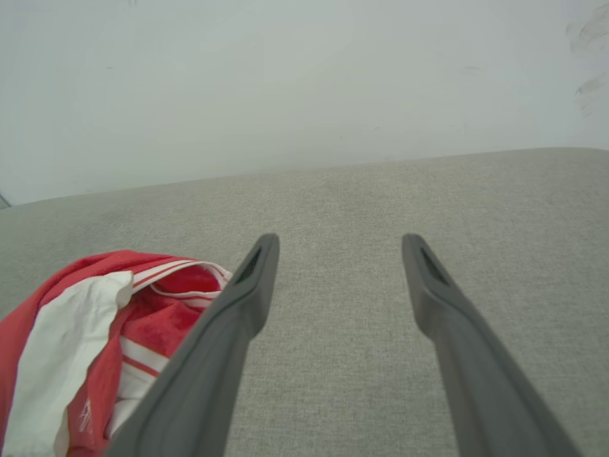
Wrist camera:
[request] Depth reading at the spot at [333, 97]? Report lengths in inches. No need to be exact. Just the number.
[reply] 22
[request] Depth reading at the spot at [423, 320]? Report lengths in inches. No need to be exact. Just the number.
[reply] 3
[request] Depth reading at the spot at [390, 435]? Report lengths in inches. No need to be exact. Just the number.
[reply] 7
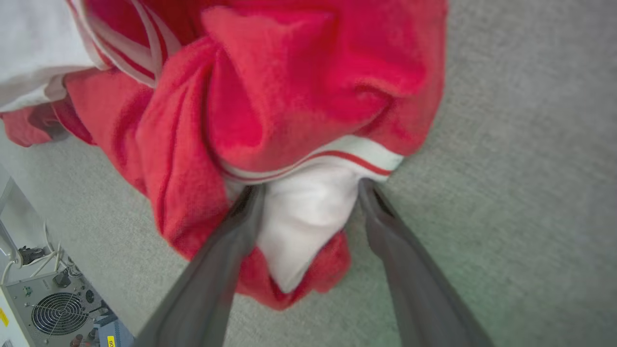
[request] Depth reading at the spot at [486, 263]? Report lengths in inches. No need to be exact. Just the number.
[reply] 3
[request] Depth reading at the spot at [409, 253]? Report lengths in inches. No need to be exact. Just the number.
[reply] 3
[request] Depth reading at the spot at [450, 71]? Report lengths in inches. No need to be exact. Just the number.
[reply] 4
